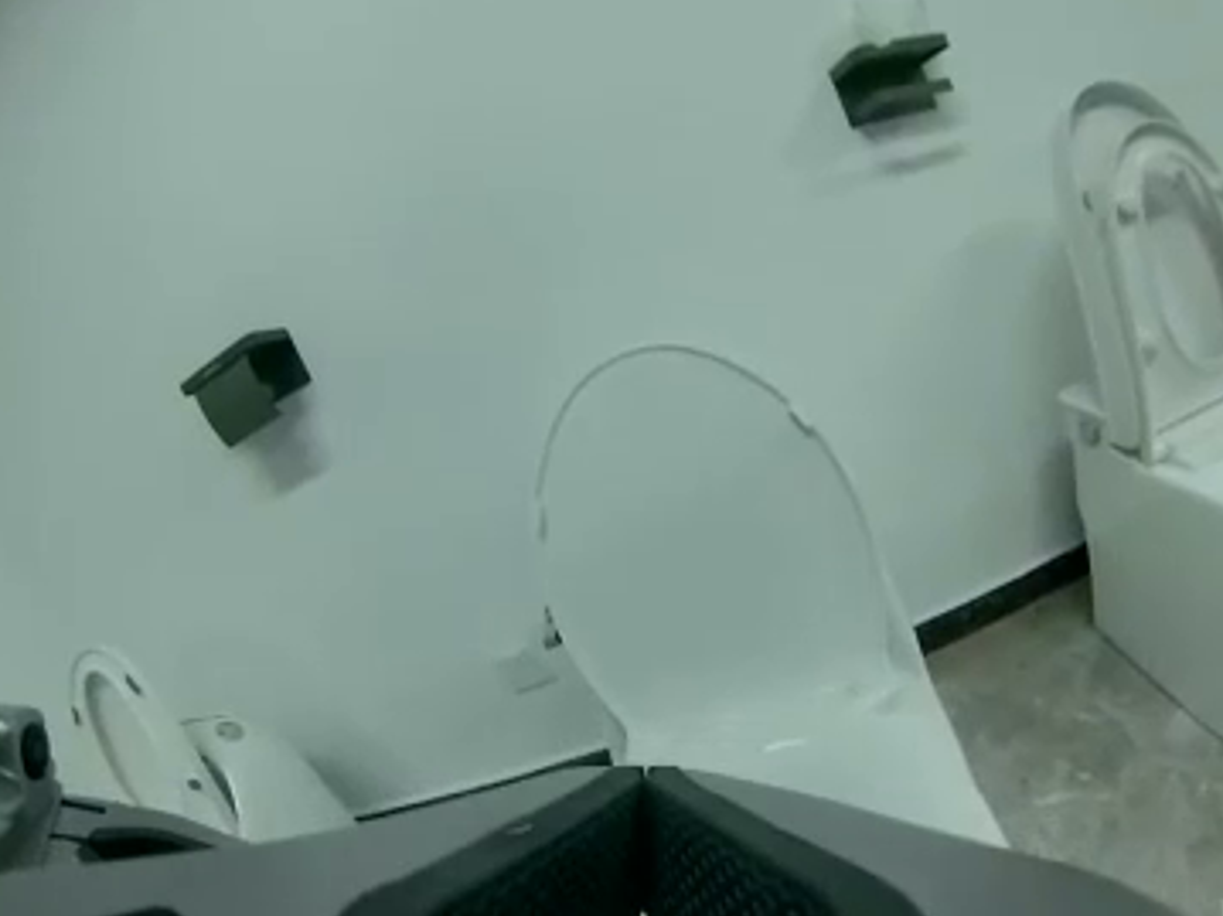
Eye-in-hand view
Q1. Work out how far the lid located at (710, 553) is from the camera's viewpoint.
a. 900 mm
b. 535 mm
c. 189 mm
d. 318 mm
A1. b

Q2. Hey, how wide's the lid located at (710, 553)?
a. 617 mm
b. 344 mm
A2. b

